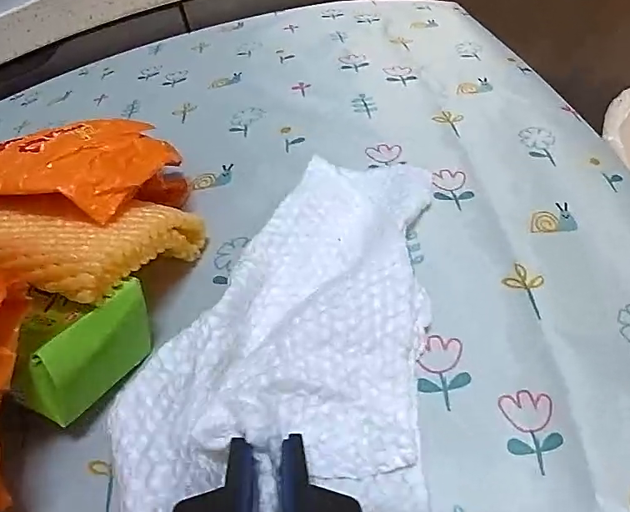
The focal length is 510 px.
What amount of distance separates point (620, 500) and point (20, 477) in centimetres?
17.0

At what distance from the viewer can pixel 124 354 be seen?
144 mm

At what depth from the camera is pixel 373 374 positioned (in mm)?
134

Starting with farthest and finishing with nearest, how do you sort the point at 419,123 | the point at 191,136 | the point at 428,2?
the point at 428,2 > the point at 191,136 > the point at 419,123

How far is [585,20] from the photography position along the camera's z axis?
40.8 cm

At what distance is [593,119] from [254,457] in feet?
1.75

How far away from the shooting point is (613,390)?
124 mm

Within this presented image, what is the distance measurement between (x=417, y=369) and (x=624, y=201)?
0.372 ft

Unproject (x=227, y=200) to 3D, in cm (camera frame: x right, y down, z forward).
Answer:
(-3.4, -2.2, 20.4)

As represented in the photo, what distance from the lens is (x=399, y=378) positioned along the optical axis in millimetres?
134

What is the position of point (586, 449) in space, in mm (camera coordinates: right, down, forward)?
(72, 47, 114)

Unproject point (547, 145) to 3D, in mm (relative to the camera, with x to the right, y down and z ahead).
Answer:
(100, -50, 203)

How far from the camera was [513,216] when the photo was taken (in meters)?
0.18

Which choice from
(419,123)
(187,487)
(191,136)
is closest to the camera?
(187,487)

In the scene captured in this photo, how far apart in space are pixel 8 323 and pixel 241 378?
62 millimetres

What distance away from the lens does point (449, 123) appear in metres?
0.22

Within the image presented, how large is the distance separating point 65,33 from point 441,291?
357 millimetres

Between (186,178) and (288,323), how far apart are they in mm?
104

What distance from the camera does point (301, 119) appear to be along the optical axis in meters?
0.24

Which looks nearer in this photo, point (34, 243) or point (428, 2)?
point (34, 243)

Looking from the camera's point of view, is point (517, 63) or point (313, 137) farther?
point (517, 63)

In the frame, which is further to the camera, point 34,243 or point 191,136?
point 191,136

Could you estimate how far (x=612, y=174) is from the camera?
18.6cm
